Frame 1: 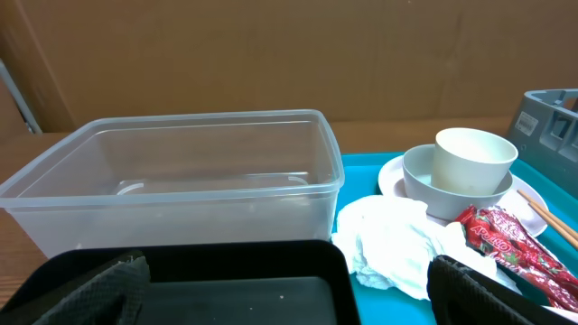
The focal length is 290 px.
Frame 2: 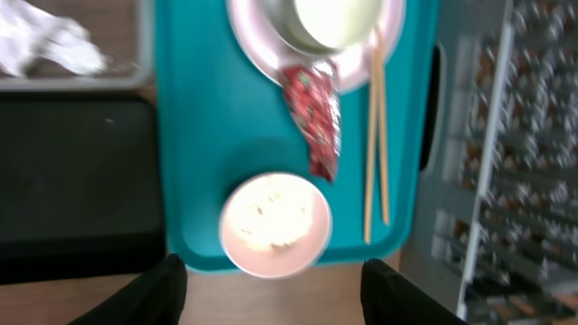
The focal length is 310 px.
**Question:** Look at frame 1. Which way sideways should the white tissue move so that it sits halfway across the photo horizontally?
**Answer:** Left.

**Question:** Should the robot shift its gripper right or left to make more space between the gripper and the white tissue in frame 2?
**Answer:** Right.

